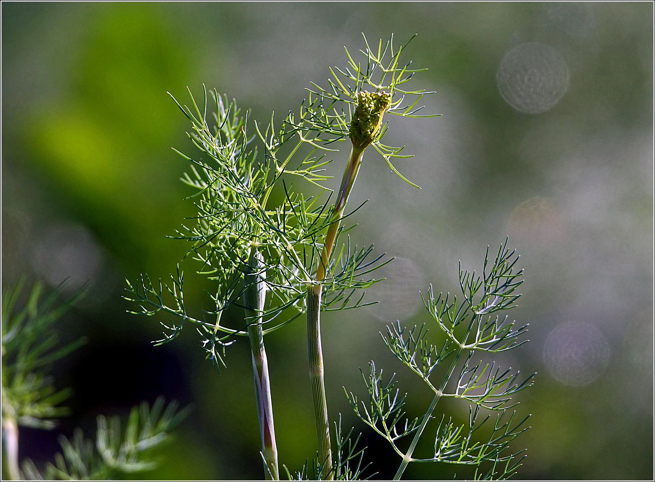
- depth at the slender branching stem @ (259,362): 190 millimeters.
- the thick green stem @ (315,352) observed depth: 184 millimeters.
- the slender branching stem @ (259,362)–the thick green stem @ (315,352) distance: 16 millimeters.
